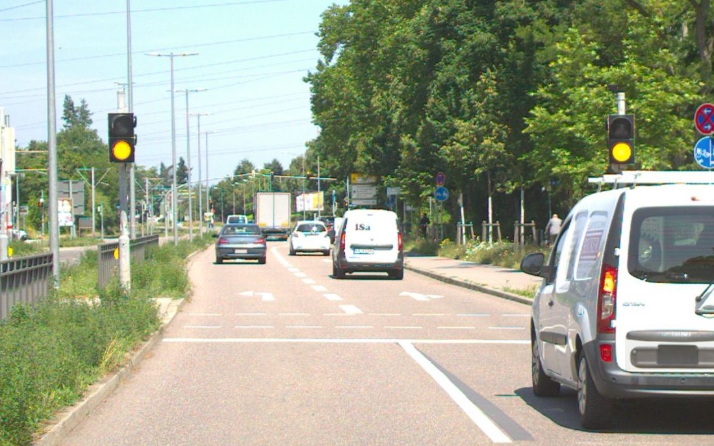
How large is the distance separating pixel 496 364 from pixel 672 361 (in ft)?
27.0

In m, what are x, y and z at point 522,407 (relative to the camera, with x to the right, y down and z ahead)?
(1.35, 1.50, 18.13)

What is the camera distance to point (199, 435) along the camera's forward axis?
15526mm

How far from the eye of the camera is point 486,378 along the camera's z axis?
21.4 meters

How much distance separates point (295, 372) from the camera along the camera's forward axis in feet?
73.1

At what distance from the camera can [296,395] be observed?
19.2m

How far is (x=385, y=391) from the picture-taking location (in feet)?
64.3

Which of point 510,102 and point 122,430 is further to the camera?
point 510,102

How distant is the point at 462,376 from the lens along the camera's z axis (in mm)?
21716

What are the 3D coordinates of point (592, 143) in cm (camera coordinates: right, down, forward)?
(602, -200, 5690)

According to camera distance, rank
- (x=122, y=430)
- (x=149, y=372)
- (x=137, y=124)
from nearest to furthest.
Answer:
(x=122, y=430), (x=149, y=372), (x=137, y=124)

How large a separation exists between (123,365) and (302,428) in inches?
179

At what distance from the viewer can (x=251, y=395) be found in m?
19.1

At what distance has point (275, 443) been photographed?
15041 millimetres

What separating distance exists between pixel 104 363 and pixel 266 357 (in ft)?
16.4

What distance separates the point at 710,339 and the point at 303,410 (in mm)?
3824

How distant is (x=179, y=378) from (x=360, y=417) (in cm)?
430

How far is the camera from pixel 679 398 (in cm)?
1517

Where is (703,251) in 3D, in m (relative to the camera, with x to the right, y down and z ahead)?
(2.68, 0.22, 17.26)

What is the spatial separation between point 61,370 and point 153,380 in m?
5.29

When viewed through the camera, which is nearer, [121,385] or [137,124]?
[121,385]

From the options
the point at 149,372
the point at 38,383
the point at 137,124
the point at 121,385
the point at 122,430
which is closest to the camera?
the point at 38,383

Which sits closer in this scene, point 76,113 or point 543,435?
point 543,435
